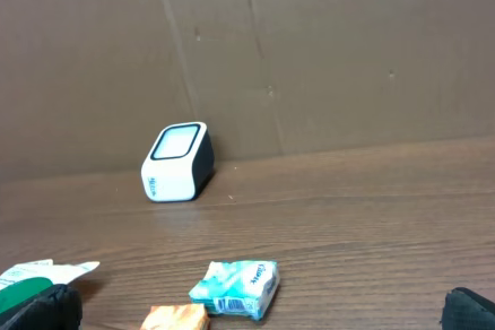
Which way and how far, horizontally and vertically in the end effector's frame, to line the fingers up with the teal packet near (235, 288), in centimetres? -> To line the gripper up with the teal packet near (235, 288) in its own frame, it should move 3.1 cm left and 15.9 cm down.
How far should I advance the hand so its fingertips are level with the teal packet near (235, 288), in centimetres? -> Projected onto the approach axis, the distance from the fingertips to the teal packet near (235, 288) comes to 18.0 cm.
